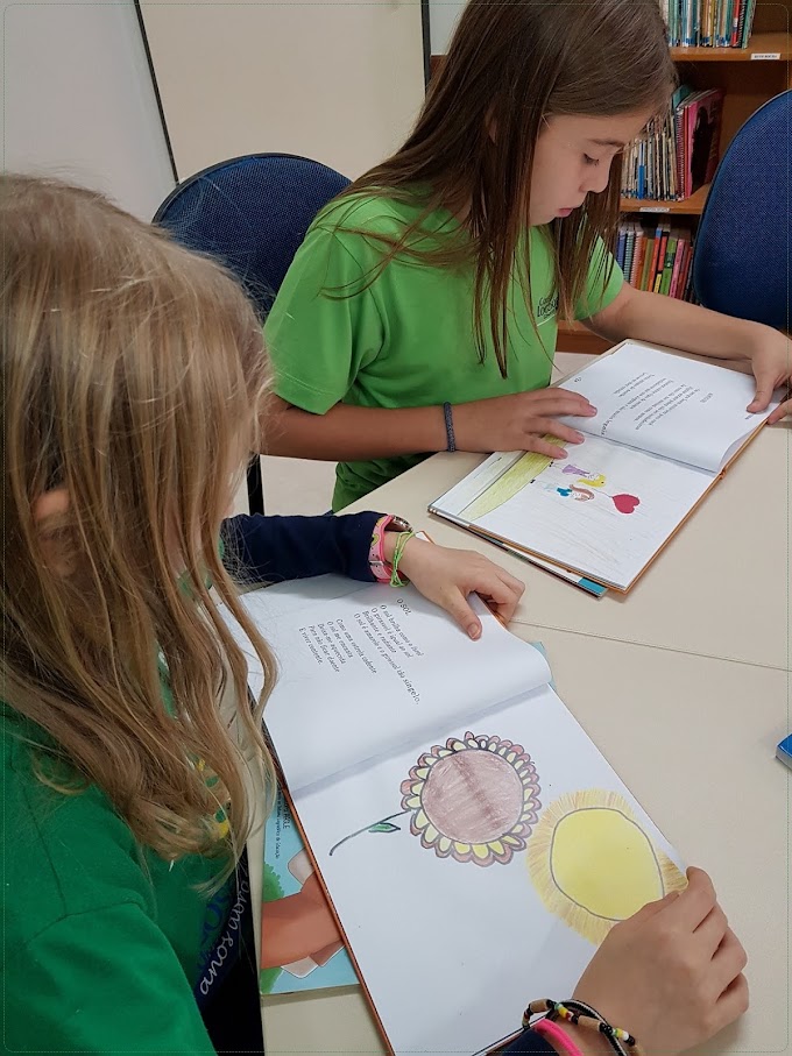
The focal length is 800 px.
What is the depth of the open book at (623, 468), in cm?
90.3
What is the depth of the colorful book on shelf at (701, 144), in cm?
232.4
